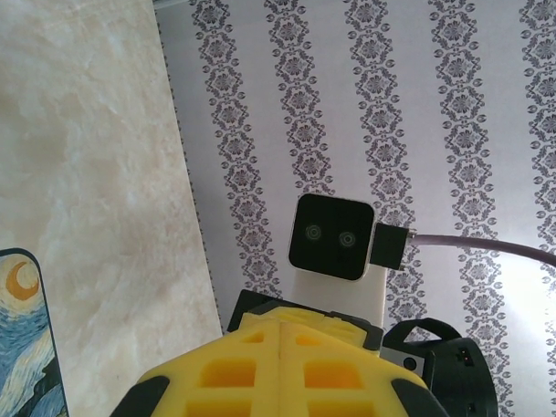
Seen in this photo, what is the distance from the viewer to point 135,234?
43.0cm

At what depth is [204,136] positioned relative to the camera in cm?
68.0

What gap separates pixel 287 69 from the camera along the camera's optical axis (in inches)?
25.22

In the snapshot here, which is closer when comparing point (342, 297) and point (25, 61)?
point (342, 297)

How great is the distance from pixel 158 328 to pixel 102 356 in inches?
4.19

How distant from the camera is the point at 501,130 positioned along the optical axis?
60.4 centimetres

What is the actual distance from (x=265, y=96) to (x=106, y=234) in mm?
394

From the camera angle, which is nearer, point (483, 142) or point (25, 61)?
point (25, 61)

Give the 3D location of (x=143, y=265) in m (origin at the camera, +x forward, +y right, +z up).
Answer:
(0.435, -0.163, -0.070)

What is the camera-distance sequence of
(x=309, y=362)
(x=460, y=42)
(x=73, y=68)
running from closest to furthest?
1. (x=309, y=362)
2. (x=73, y=68)
3. (x=460, y=42)

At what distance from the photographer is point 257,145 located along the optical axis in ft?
2.196

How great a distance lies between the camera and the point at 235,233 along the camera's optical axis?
701 millimetres

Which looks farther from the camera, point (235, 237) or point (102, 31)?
point (235, 237)

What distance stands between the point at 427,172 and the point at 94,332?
55.8 cm

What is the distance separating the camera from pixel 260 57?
0.644m

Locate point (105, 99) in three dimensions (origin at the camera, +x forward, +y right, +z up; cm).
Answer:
(41.0, -19.9, 12.5)

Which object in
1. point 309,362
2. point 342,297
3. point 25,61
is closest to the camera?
point 309,362

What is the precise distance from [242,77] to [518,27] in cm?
46.4

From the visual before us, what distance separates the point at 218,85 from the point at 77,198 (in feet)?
1.302

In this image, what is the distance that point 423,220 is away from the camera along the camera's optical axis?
646 millimetres

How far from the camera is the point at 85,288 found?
334mm

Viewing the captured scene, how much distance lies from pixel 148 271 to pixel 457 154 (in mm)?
533

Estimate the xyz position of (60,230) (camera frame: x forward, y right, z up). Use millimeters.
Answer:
(315, -193, -19)
